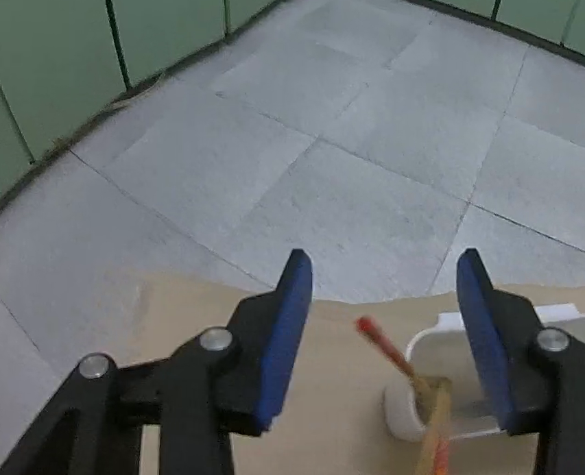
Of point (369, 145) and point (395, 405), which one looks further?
point (369, 145)

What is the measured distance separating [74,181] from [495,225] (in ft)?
4.166

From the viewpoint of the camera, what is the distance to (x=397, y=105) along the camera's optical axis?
1.383 m

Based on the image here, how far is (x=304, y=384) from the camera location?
0.361 meters

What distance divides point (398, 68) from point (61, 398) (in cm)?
166.3

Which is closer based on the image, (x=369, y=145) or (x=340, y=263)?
(x=340, y=263)

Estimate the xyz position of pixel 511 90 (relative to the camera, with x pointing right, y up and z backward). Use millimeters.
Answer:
(862, 575, -1439)

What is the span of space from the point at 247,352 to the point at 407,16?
2.098 meters

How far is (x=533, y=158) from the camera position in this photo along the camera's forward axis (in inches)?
47.91

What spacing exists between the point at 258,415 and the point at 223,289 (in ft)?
1.151

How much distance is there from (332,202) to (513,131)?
0.725 meters

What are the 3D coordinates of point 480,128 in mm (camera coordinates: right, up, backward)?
(642, 367, -1312)

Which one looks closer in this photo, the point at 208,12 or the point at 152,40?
the point at 152,40

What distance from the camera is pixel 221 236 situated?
1.095 m

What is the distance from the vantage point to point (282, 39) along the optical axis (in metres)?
1.652

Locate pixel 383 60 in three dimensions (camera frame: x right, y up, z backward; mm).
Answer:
(352, 705, -1553)

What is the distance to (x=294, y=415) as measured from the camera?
34.5 cm

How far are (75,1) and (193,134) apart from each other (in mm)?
576

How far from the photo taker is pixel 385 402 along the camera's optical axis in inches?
13.39

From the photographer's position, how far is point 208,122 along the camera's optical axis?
134.7 centimetres

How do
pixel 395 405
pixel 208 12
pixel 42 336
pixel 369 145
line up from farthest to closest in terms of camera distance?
pixel 208 12 > pixel 369 145 > pixel 42 336 > pixel 395 405

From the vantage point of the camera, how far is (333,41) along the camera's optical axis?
1.643 m

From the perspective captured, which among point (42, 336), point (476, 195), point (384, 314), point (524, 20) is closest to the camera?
point (384, 314)
